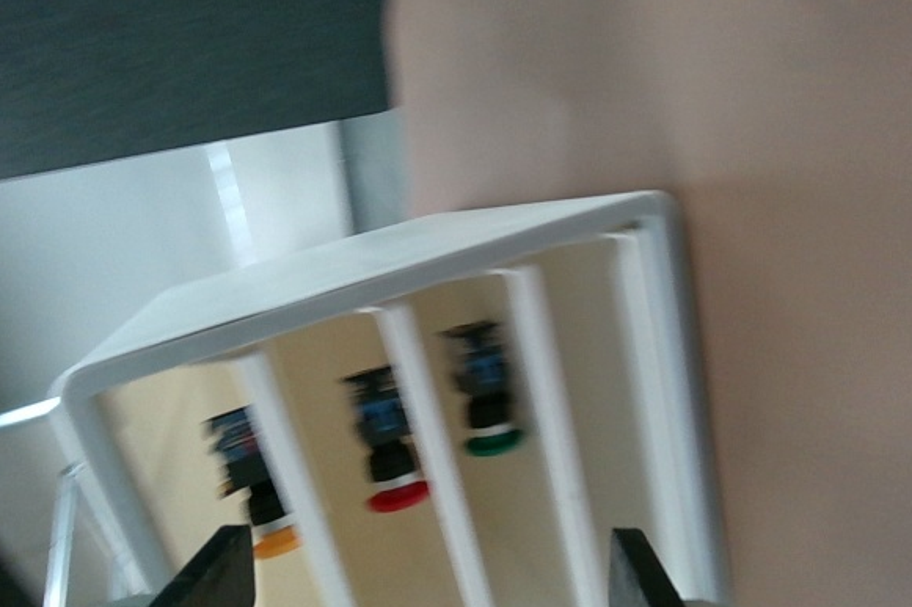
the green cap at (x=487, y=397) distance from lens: 14 in
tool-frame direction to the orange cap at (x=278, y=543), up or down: down
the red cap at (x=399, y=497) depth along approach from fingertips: 7 in
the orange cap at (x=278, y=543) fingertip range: 7 in
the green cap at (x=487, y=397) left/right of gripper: right
